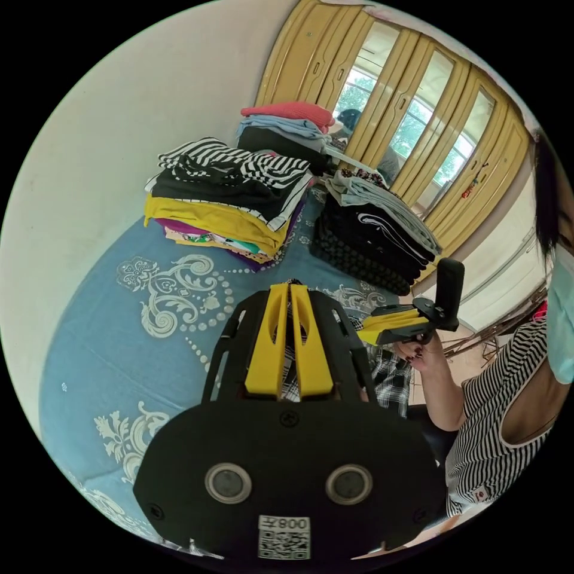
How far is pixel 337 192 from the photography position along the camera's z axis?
1.923ft

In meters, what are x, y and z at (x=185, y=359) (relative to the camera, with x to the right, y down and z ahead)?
(-0.262, 0.168, 0.355)

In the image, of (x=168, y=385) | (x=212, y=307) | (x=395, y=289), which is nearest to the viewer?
(x=168, y=385)

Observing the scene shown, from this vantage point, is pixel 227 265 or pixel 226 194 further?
pixel 227 265

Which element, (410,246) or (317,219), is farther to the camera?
(317,219)

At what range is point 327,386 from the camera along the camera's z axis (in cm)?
6.2

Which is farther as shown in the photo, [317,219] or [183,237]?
[317,219]

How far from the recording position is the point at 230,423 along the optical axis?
45 millimetres

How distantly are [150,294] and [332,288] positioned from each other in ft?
1.991

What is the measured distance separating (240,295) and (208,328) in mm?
134

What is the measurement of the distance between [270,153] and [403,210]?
61.9 cm

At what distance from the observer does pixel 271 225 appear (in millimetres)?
374

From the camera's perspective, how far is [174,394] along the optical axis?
0.992 feet

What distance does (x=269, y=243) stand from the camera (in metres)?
0.398

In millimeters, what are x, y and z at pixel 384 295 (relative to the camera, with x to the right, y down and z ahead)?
(397, 14, 641)

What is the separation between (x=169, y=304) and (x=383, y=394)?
2.303 feet

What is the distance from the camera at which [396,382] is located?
1.451ft

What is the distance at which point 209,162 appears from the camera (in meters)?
0.379

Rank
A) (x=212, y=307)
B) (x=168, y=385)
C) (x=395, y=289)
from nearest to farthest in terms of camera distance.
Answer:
(x=168, y=385) → (x=212, y=307) → (x=395, y=289)

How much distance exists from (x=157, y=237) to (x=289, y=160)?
0.567m

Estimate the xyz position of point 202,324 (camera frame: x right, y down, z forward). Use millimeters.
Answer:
(-235, 88, 413)

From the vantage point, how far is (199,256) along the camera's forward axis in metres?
0.519

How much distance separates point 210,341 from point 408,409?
0.709 metres
